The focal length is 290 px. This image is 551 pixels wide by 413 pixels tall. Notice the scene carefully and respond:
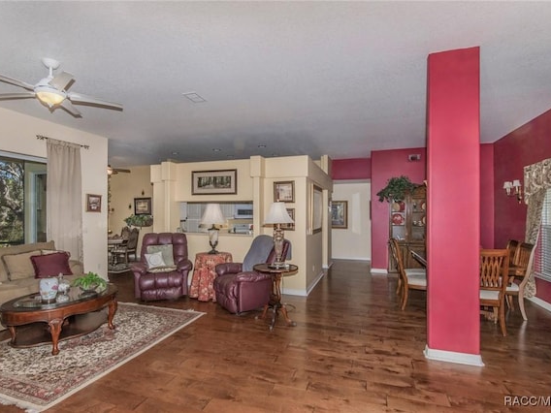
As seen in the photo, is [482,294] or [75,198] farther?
[75,198]

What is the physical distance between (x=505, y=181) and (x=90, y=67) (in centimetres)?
694

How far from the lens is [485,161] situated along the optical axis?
21.0 feet

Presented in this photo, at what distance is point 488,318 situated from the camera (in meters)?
3.91

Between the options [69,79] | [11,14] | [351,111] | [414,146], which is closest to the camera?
[11,14]

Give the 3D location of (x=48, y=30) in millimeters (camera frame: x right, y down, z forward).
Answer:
(-1899, -1468, 2356)

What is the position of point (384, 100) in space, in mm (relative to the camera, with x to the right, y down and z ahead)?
(1459, -1425, 3945)

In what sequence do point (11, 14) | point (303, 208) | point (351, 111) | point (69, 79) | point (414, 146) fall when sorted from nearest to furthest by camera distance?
point (11, 14) < point (69, 79) < point (351, 111) < point (303, 208) < point (414, 146)

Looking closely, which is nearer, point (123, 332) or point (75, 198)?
point (123, 332)

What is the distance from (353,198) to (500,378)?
22.6ft

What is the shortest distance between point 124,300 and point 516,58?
5.96m

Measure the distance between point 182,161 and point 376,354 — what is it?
24.3ft

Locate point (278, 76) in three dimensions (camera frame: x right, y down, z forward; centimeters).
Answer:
(3, -145, 323)

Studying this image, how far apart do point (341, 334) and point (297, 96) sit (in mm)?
3019

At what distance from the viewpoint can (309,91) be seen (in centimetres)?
367

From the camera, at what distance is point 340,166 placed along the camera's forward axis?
808 cm

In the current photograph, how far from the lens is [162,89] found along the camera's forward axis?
140 inches

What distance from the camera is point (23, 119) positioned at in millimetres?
4463

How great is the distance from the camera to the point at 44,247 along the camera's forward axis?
447cm

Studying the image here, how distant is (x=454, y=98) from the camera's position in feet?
9.15

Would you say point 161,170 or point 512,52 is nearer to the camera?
point 512,52

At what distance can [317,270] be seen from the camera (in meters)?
6.34

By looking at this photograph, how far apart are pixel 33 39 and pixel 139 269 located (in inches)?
126
